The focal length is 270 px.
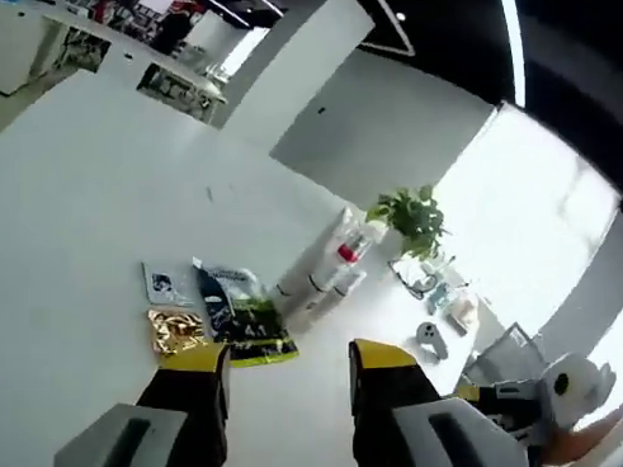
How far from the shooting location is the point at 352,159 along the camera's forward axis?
3.006 meters

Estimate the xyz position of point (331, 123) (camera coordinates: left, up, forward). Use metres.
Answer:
(-0.279, 1.395, 3.226)

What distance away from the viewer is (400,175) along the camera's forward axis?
8.758 ft

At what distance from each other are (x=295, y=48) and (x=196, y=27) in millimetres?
3040

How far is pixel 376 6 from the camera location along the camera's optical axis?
7.189ft

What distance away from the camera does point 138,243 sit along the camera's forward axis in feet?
0.919

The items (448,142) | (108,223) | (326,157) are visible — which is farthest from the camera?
(326,157)

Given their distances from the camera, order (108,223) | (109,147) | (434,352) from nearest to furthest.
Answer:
(108,223) → (109,147) → (434,352)

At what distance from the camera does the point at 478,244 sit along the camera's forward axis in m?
2.125

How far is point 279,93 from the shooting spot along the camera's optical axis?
8.284ft

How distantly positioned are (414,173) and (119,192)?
8.871ft

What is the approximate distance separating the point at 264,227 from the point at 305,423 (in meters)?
0.405

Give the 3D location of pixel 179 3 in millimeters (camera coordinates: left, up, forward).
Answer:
(2144, 3932, 2868)

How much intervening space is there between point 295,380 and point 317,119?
11.477 feet

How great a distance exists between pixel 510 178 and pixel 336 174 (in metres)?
1.954

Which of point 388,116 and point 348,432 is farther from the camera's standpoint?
point 388,116

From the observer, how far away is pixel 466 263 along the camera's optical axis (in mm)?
2166

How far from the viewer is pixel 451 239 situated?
229.3 cm

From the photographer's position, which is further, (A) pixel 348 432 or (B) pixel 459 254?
(B) pixel 459 254

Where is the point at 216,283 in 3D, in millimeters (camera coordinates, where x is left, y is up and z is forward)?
(122, -66, 328)

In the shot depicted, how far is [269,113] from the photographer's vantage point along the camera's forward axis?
103.99 inches

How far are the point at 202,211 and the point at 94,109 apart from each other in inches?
14.76

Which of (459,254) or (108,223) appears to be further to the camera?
(459,254)
